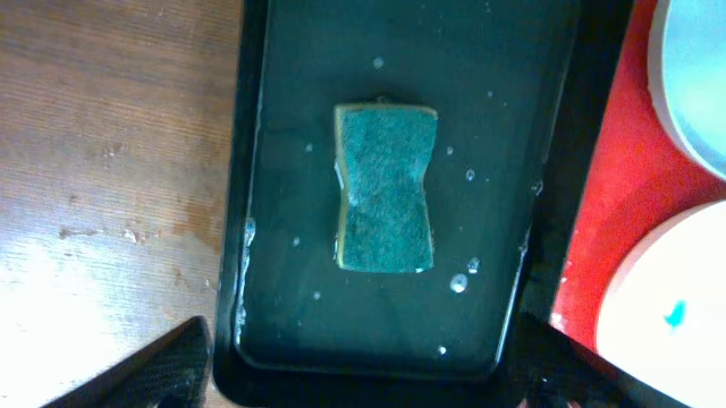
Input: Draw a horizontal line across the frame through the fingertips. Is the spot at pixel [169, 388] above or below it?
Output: Below.
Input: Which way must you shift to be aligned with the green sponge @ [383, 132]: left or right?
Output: Right.
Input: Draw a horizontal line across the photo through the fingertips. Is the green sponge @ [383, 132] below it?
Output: No.
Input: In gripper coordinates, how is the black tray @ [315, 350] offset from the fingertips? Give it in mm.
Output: Left 31 millimetres, down 120 millimetres and forward 104 millimetres.
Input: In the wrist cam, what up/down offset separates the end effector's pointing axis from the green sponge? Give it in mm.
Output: Up 21 millimetres.
